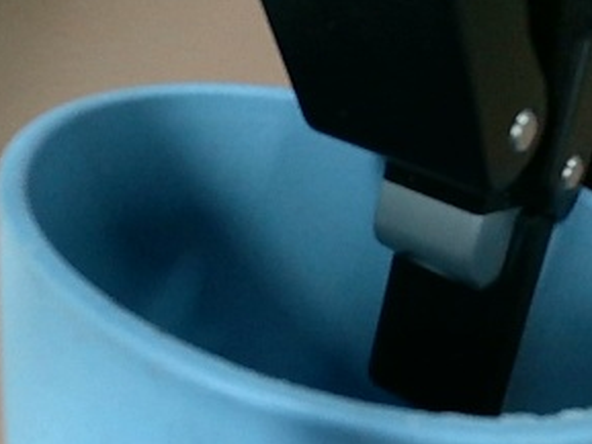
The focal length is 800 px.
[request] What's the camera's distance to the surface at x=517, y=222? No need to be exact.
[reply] ~0.12 meters
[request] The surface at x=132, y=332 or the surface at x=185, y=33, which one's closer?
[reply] The surface at x=132, y=332
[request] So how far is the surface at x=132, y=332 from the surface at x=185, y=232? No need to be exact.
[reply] ~0.06 meters
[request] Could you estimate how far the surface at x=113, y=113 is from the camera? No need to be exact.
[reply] ~0.15 meters
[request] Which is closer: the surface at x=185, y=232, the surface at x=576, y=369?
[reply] The surface at x=576, y=369
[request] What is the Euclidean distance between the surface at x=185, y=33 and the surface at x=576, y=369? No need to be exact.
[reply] ~0.40 meters
